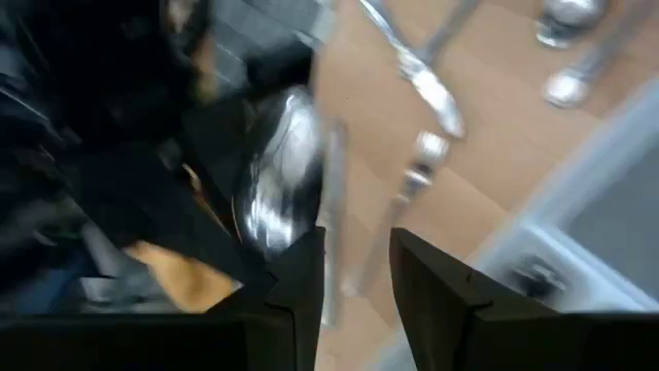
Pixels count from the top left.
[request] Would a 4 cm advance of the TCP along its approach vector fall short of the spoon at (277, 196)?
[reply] Nope.
